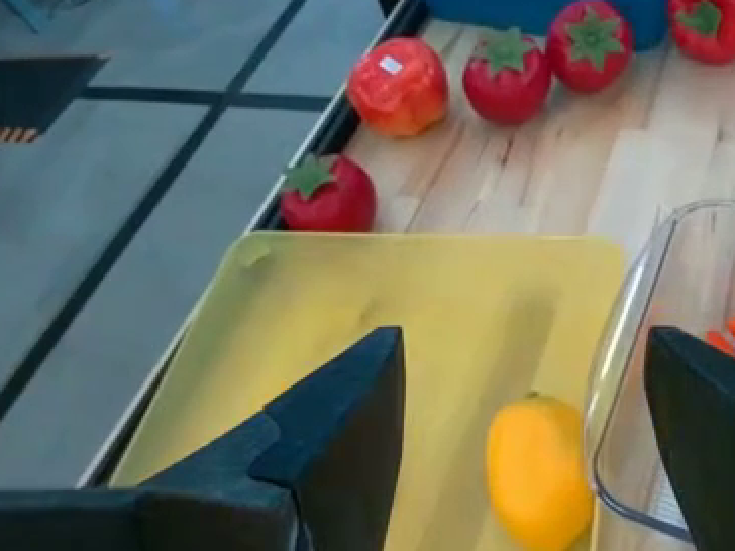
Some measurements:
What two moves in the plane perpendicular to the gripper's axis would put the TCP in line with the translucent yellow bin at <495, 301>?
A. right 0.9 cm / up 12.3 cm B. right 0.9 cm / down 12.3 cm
B. right 0.9 cm / down 12.3 cm

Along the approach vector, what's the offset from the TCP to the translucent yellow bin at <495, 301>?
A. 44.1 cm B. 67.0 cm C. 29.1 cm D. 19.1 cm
C. 29.1 cm

